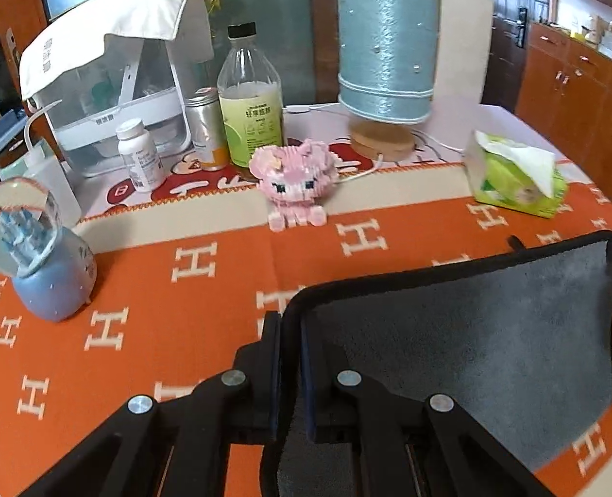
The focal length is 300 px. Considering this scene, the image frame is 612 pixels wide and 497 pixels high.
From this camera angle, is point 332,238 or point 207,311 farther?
point 332,238

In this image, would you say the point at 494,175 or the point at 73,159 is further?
the point at 73,159

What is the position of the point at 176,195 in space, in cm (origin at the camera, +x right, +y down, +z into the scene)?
(-17.1, -7.1, 36.6)

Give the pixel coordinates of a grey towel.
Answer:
(479, 343)

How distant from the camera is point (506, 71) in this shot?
195.2cm

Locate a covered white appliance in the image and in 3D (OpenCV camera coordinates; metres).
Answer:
[115,76], at (-0.274, -0.254, 0.320)

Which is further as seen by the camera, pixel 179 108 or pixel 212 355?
pixel 179 108

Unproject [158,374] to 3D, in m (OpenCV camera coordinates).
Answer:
(-0.119, 0.104, 0.208)

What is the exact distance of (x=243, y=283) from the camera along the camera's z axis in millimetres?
269

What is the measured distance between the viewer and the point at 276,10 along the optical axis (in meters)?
0.434

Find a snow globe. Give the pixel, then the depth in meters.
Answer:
(28, 251), 0.188 meters

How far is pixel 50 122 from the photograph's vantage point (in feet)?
1.039

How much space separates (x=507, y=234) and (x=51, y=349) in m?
0.523

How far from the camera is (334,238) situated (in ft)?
0.995

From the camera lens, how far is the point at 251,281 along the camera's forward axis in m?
0.270

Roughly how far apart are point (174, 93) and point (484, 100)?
10.359 ft

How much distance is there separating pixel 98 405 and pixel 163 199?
0.884 ft

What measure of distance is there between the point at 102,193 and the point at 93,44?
0.232 m

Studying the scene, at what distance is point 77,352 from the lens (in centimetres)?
21.3

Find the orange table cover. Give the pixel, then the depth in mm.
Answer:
(169, 305), 253 mm

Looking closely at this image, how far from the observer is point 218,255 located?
0.961 feet
